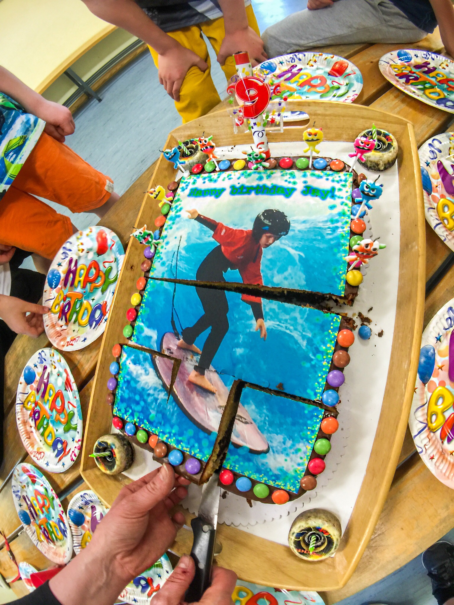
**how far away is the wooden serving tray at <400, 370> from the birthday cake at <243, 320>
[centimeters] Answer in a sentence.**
From the birthday cake at <243, 320> to the wooden serving tray at <400, 370> it is 16.8cm.

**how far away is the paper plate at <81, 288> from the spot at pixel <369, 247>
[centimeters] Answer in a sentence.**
From the spot at pixel <369, 247> to the paper plate at <81, 288> it is 45.1cm.

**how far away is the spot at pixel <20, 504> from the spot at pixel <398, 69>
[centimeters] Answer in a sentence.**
From the spot at pixel <398, 69> to the spot at pixel <20, 504> it is 89.2cm.

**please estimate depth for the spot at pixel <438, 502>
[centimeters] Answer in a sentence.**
The spot at pixel <438, 502> lies at roughly 43.0cm from the camera.

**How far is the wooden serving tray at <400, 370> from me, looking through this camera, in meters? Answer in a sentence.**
Measured from the camera, the wooden serving tray at <400, 370> is 0.413m away.

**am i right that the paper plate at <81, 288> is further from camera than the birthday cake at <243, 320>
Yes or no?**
yes

